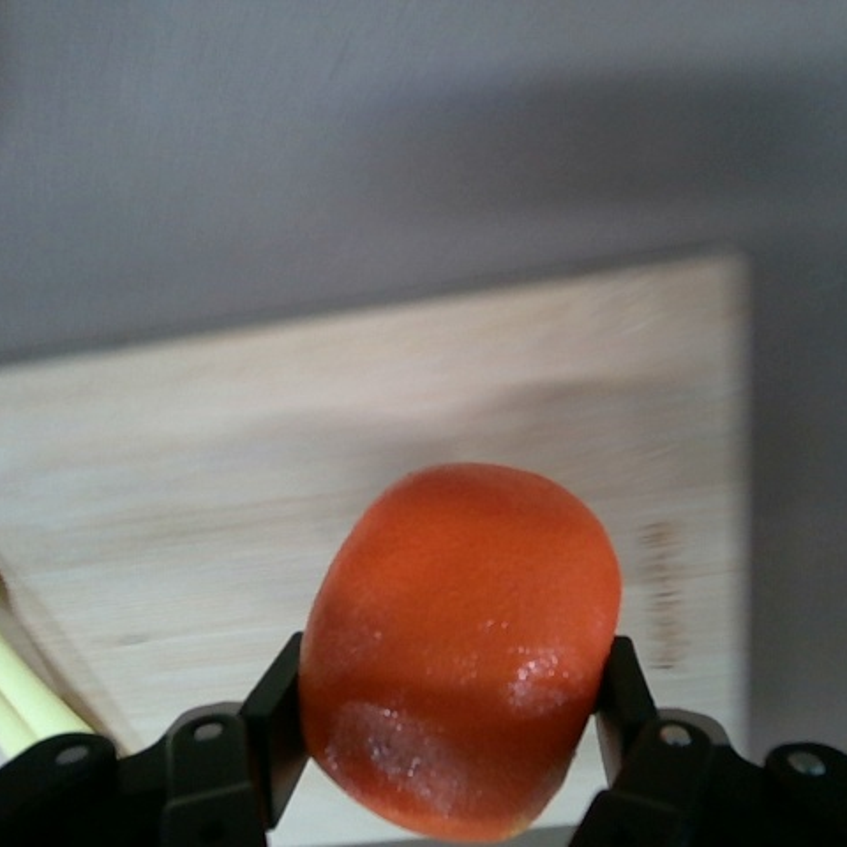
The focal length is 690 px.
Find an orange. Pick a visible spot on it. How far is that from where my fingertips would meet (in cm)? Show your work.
Where the fingertips would meet: at (460, 689), depth ≈ 16.4 cm
Orange: at (464, 618), depth ≈ 12.5 cm
Forward = object depth - fingertip depth = 12.5 - 16.4 = -3.9 cm
Right of the fingertips ≈ 0.3 cm
Down from the fingertips ≈ -2.8 cm
Distance = √(forward² + right² + down²) = √((-3.9)² + 0.3² + (-2.8)²) = 4.8 cm
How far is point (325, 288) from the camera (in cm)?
20.6
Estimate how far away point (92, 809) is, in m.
0.10
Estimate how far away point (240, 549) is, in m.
0.23
